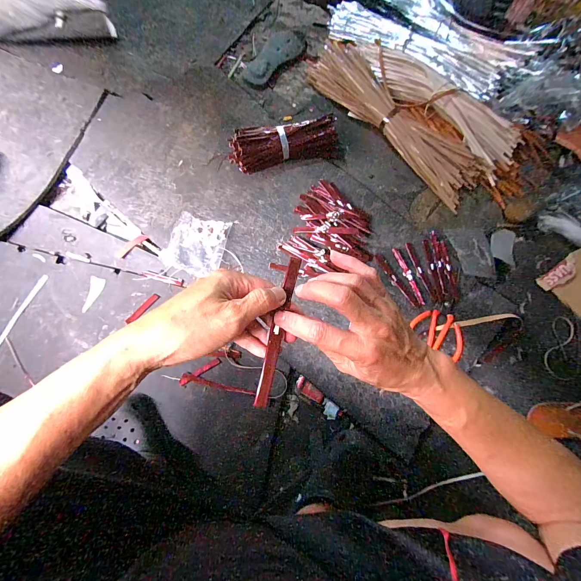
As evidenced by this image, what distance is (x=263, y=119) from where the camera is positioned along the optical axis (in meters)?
0.756

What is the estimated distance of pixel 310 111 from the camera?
78.5cm

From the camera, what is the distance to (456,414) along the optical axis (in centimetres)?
28.5

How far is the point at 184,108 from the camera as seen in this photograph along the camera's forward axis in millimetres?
745

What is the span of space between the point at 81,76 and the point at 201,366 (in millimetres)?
809

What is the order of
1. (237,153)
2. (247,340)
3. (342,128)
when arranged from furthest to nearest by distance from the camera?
1. (342,128)
2. (237,153)
3. (247,340)

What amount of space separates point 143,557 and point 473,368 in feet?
2.087

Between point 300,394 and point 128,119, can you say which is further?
point 128,119

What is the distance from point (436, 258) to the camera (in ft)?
2.166

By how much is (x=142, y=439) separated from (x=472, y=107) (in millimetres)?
1027

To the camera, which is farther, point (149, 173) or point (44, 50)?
point (44, 50)

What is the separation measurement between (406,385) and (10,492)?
12.22 inches

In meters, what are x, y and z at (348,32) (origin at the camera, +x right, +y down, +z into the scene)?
(0.159, -0.711, 0.813)

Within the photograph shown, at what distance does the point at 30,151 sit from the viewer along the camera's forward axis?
740 mm

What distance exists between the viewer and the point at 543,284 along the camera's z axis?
67.9 centimetres

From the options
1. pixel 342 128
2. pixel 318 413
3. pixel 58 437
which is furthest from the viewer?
pixel 342 128

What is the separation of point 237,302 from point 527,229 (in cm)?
79.3

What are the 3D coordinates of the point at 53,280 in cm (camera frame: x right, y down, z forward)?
(-50.2, -2.1, 62.5)

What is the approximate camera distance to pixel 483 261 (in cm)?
67.5

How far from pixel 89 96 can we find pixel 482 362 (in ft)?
3.686

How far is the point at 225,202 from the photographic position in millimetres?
701

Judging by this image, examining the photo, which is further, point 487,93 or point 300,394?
point 487,93

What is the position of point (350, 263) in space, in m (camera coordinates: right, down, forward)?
(0.057, -0.026, 0.280)
